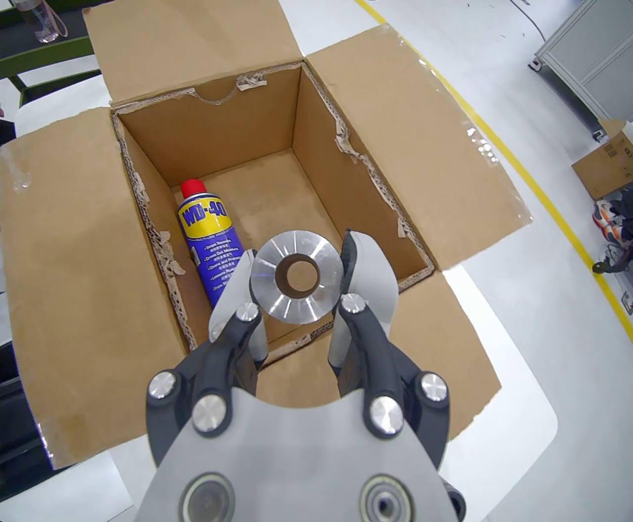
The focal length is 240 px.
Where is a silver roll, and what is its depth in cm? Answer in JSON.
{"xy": [291, 305], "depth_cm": 10.1}
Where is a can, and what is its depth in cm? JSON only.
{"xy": [216, 249], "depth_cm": 29.5}
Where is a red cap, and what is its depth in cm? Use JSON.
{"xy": [192, 187], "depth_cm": 33.2}
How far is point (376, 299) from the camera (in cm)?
9.6
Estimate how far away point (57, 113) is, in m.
0.390
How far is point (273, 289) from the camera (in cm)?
10.4
